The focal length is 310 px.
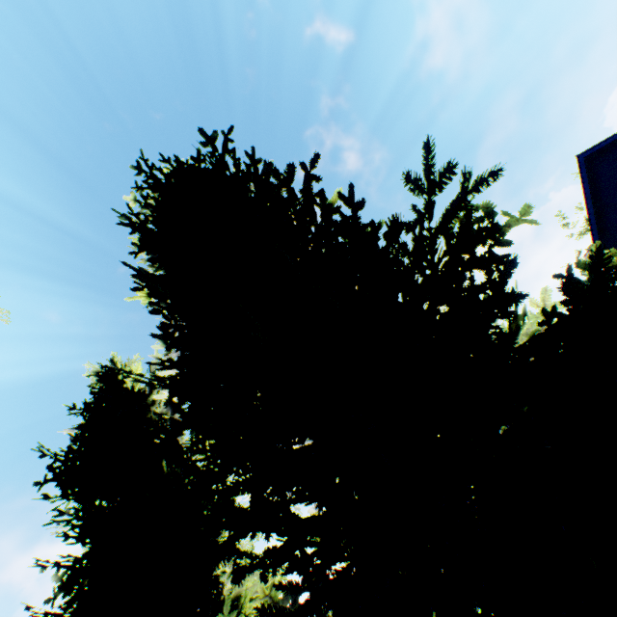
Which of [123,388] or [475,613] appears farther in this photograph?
[123,388]

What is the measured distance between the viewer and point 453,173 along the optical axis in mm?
2064

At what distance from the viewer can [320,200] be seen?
3.65 m

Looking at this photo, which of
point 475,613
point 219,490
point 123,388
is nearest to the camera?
point 219,490

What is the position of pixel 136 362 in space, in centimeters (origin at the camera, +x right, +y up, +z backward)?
(-622, -193, -1115)

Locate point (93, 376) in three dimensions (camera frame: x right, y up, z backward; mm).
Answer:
(-7481, -2360, -10711)

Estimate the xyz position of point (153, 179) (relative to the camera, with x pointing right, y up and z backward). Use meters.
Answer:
(-3.45, 2.87, -6.88)

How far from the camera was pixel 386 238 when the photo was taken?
2381 mm

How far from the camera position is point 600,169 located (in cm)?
1866

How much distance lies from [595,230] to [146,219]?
24.3m

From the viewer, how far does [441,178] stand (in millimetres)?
2158

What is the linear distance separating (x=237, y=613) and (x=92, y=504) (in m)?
4.29

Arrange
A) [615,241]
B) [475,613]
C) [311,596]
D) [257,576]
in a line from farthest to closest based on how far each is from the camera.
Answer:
1. [615,241]
2. [257,576]
3. [475,613]
4. [311,596]

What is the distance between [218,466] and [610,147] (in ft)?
88.2

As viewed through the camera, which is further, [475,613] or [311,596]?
[475,613]

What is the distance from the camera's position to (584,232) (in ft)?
126

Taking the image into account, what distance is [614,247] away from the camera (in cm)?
1825

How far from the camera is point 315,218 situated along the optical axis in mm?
4703

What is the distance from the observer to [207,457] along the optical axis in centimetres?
153

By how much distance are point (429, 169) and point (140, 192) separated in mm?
6942

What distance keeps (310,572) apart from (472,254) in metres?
2.67

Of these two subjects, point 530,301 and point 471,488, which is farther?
point 530,301

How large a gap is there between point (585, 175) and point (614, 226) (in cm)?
347
